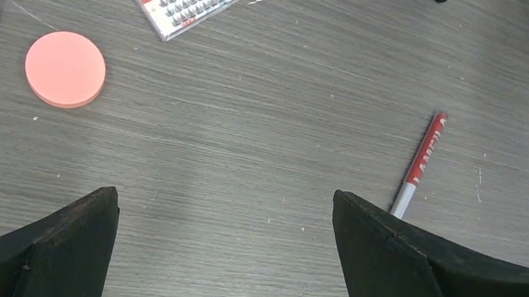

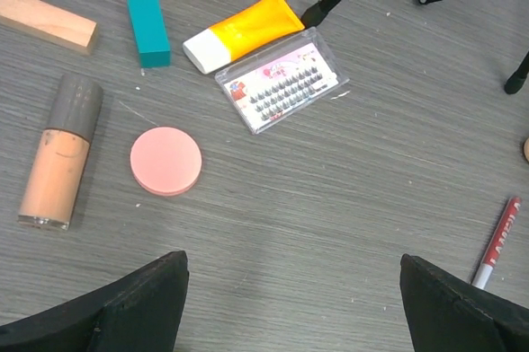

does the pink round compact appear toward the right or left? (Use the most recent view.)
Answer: Left
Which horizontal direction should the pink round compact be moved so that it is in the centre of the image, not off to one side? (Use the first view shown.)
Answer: Right
